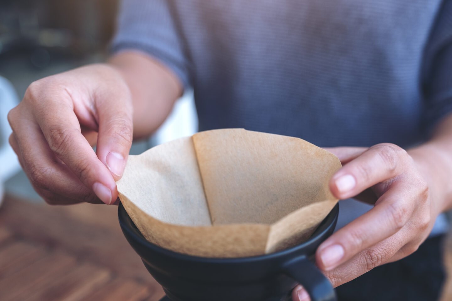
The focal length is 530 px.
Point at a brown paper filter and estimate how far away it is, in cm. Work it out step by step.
Location: (229, 192)
Edge pixels: (119, 197), (327, 188)
Size in the image = sqrt((327 - 119)^2 + (197 - 188)^2) = 208 px
Actual size ≈ 11.5 cm
Distance = focal length * actual size / size in the image = 530 * 11.5 / 208 = 29.3 cm
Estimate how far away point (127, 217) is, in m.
0.253
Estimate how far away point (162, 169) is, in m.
0.301
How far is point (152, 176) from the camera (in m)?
0.295
